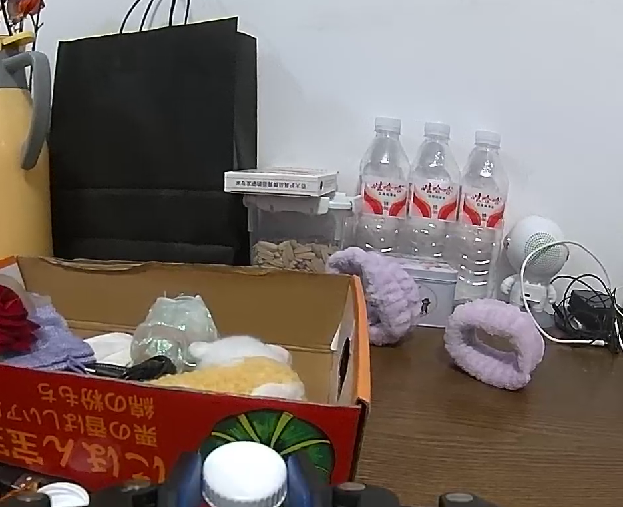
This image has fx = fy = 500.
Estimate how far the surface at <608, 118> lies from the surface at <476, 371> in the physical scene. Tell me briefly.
It's about 17.8 inches.
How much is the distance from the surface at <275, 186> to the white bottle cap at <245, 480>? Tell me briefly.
15.9 inches or so.
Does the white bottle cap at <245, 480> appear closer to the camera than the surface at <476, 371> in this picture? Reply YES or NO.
YES
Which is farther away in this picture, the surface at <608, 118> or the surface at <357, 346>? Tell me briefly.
The surface at <608, 118> is further away.
